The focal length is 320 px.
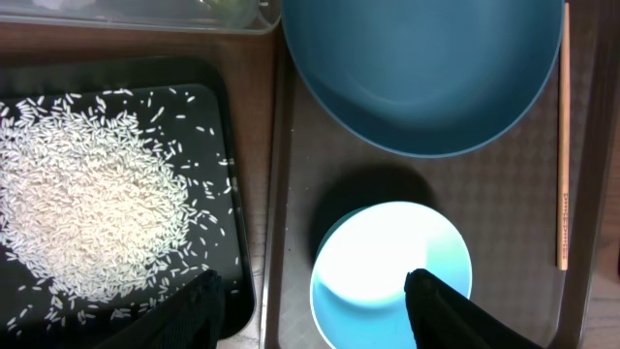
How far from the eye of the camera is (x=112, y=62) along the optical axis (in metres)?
0.217

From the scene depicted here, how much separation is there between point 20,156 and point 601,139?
476mm

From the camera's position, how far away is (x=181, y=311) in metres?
0.070

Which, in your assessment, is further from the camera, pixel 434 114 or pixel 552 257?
pixel 552 257

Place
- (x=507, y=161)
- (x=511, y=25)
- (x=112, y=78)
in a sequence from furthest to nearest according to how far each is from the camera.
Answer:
(x=507, y=161) > (x=511, y=25) > (x=112, y=78)

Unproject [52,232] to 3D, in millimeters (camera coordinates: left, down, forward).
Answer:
(180, 40, 216)

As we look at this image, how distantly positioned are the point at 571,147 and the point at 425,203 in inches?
6.02

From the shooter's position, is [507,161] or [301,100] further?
[507,161]

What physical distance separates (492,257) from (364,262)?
0.403 ft

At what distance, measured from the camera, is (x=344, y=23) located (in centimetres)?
23.9

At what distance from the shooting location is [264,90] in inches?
9.37

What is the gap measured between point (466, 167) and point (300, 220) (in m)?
0.151

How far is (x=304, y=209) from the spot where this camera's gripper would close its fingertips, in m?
0.155

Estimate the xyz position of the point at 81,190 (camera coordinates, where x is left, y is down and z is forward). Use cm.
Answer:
(16.0, 1.1, 21.6)

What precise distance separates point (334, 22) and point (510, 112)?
0.144m

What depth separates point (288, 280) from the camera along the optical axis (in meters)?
0.252

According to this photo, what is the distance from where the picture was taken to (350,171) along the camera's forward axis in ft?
0.833

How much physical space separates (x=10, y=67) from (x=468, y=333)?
0.957 feet

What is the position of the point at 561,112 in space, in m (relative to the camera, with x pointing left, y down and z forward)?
(-0.226, -0.056, 0.283)

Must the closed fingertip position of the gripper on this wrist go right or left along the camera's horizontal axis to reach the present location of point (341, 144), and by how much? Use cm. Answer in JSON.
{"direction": "right", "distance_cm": 2.4}

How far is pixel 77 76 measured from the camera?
0.214 m

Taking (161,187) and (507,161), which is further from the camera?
(507,161)

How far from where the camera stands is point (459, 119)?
24.4cm

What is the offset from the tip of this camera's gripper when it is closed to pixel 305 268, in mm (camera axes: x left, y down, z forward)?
(5, 41, 159)

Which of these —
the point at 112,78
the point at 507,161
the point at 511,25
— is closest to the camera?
the point at 112,78

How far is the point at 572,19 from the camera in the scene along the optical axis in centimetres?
27.8

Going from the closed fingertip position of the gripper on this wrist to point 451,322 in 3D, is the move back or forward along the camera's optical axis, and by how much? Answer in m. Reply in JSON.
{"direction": "back", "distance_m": 0.027}
